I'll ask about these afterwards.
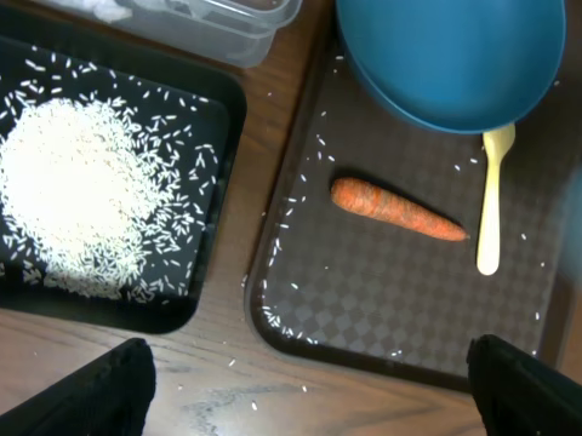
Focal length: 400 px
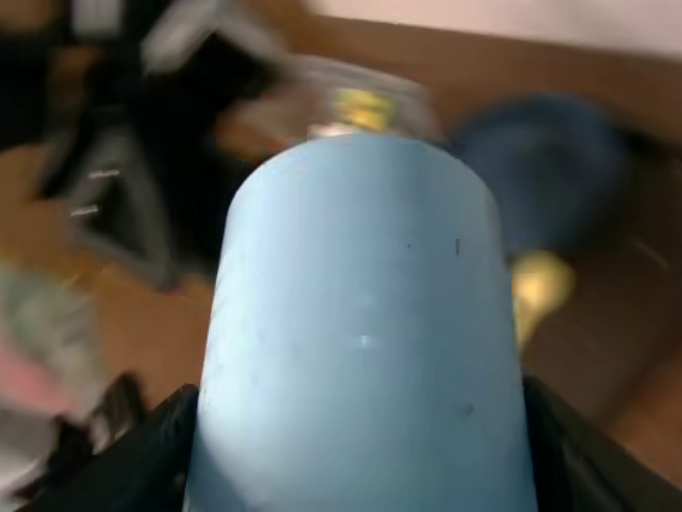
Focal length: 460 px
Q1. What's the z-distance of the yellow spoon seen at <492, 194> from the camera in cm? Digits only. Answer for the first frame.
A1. 35.2

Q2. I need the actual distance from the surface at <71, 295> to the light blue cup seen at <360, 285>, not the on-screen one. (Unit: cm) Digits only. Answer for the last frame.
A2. 115.5

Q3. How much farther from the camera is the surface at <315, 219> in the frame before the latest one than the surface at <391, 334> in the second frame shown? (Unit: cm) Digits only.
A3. 24.8

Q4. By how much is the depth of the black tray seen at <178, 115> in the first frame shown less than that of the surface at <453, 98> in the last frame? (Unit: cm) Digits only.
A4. 30.3

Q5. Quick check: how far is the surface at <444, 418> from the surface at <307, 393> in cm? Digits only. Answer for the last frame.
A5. 2.2

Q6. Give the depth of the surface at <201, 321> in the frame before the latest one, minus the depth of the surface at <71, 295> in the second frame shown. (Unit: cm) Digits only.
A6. -74.4

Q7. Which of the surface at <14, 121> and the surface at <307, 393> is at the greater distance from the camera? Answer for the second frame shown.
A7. surface at <14, 121>

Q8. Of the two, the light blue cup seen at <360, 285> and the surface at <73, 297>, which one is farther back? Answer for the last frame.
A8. surface at <73, 297>

